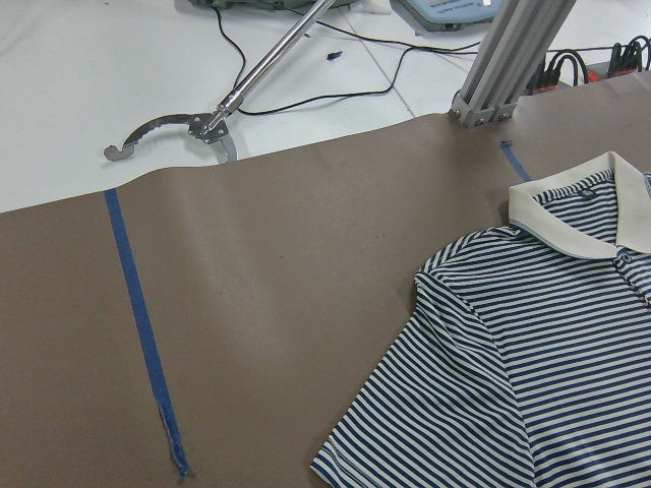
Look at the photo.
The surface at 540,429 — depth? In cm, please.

It's 35.1 cm away.

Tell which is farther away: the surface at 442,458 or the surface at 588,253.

the surface at 588,253

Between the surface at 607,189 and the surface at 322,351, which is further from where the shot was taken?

The more distant is the surface at 607,189.

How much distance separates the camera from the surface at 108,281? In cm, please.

37.5 cm from the camera.

